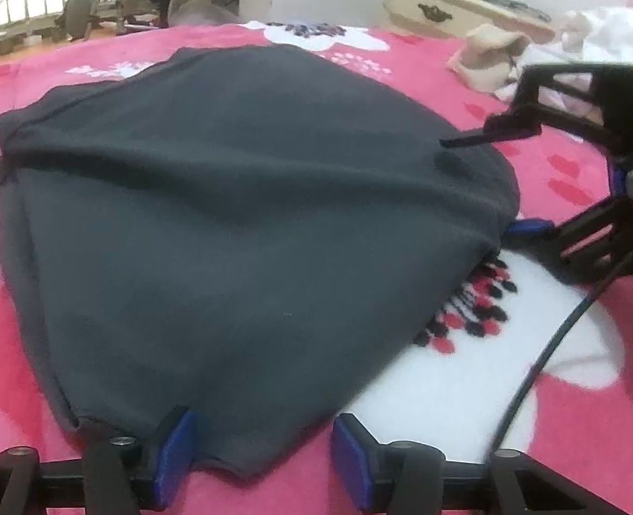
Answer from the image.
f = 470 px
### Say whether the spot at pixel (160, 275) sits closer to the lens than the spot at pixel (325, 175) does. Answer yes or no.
Yes

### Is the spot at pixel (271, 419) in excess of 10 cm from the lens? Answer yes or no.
Yes

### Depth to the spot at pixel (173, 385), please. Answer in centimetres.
Approximately 15.2 cm

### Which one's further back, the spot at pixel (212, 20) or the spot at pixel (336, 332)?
The spot at pixel (212, 20)

